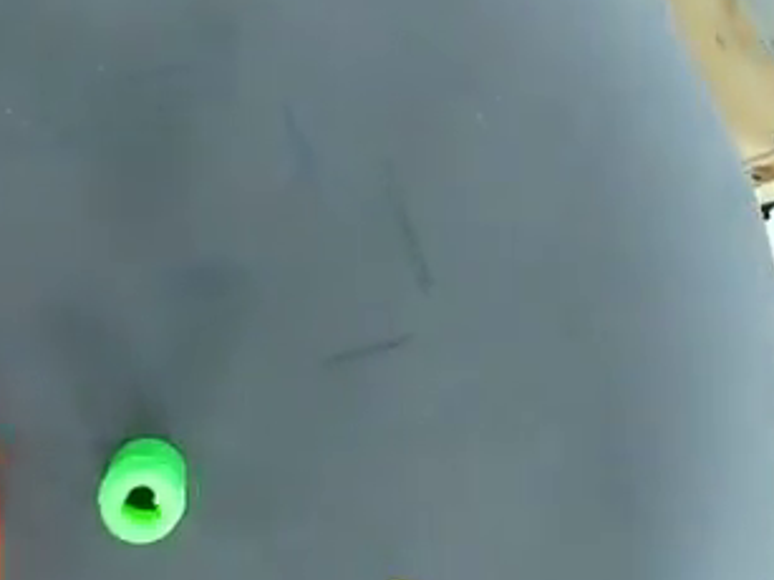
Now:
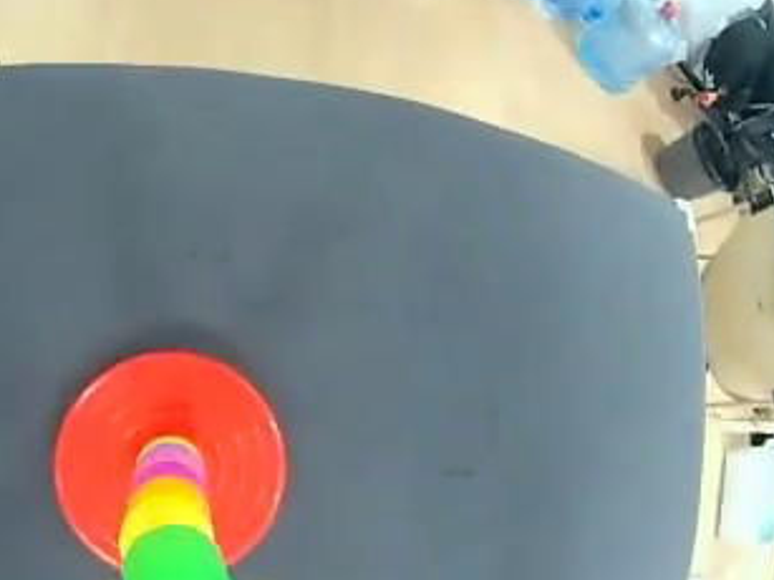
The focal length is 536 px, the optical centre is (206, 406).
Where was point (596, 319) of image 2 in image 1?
[514, 25]
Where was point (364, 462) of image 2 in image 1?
[118, 405]
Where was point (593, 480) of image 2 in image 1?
[624, 290]
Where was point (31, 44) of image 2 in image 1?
out of view
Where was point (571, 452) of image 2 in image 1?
[567, 250]
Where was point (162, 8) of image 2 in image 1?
out of view
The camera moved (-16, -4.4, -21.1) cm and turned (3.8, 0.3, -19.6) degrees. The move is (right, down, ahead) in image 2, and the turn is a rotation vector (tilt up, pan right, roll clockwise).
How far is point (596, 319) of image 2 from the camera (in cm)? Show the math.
Same point in image 1: (514, 25)
Lens distortion: too large to triangulate
Estimated depth ≈ 43.1 cm
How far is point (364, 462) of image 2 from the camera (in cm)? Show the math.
Same point in image 1: (118, 405)
Lens distortion: small
Without the rotation = (118, 405) rotated by (-3.8, -0.3, 19.6) degrees = (115, 410)
Disparity in x = 115 - 364 = -249 px
Pixels from centre = 115 - 206 = -91 px
Depth = (focal length · move right - pixels from centre · move ahead) / disparity = (536 · (-16) - (-91) · (-21.1)) / (-249) = (-8576 - 1920.1) / (-249) = -10496.1 / (-249) = 42.2 cm
